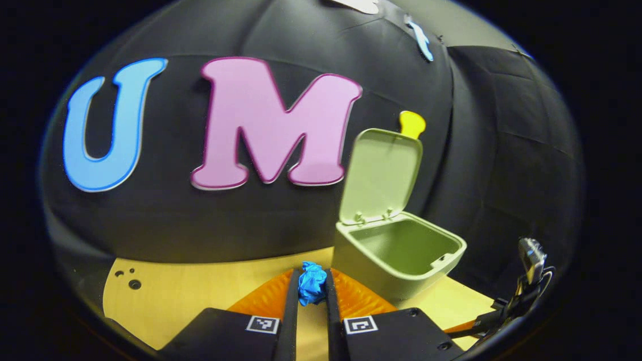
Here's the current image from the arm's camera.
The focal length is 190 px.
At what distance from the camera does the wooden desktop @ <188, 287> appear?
About 31.7 centimeters.
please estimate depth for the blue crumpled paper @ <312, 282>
About 12.0 centimeters.
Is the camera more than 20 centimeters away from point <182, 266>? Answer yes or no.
Yes.
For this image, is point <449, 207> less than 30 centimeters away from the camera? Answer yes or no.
No.
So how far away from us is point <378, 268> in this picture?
About 19.4 centimeters.
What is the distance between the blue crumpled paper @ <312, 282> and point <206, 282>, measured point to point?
About 46.4 centimeters.
